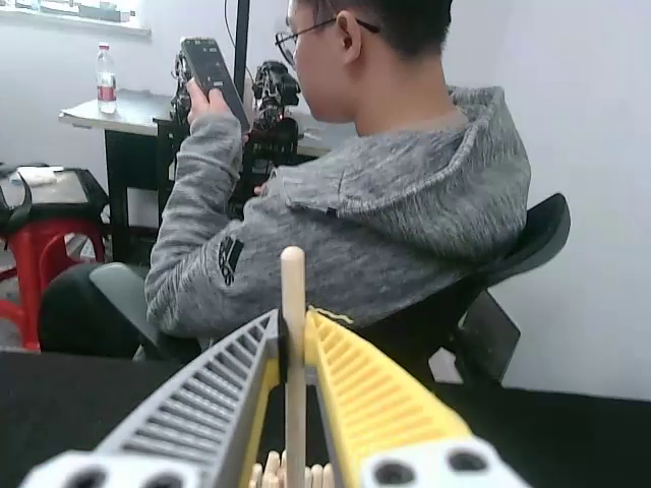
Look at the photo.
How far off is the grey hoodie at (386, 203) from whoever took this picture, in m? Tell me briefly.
From the viewpoint of this photo, the grey hoodie at (386, 203) is 0.472 m away.

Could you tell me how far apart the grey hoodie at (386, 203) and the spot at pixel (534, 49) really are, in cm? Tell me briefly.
Straight-line distance, the grey hoodie at (386, 203) to the spot at pixel (534, 49): 119.3 cm.

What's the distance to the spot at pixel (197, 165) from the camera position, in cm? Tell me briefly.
The spot at pixel (197, 165) is at a depth of 67.5 cm.

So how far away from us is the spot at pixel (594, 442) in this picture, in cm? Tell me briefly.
The spot at pixel (594, 442) lies at roughly 49.7 cm from the camera.

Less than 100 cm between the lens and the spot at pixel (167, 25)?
no

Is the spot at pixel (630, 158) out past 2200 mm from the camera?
no

